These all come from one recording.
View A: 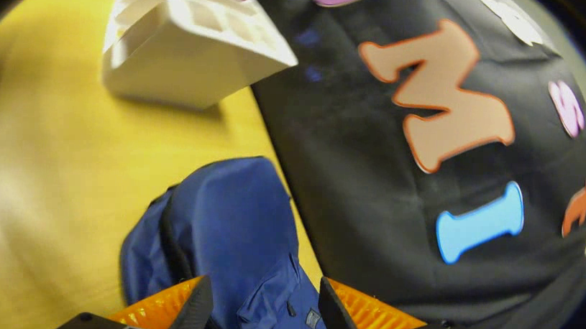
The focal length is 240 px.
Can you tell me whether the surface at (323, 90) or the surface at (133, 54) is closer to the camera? The surface at (133, 54), it seems.
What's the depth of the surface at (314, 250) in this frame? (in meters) About 0.690 m.
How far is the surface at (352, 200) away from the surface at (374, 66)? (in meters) roughly 0.412 m
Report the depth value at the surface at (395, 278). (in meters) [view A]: Roughly 0.605 m from the viewpoint.
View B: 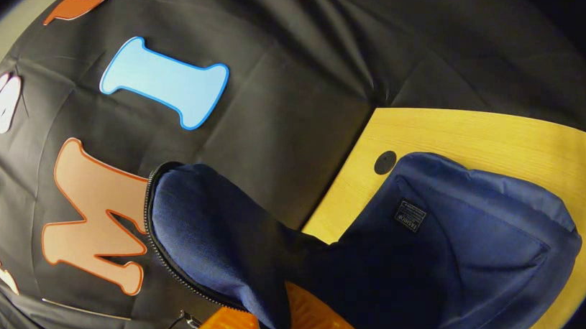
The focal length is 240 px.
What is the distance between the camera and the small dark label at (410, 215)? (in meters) Looks like 0.247 m.
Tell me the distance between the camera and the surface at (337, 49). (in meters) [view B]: The surface at (337, 49) sits about 0.596 m away.
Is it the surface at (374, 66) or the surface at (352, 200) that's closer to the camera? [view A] That would be the surface at (374, 66).
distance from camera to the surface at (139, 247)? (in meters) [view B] It's about 0.430 m away.
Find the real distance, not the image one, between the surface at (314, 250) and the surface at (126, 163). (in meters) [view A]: Just about 0.619 m.
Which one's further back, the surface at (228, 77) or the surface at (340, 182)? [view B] Farther: the surface at (340, 182)
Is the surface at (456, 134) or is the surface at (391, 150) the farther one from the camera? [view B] The surface at (391, 150).
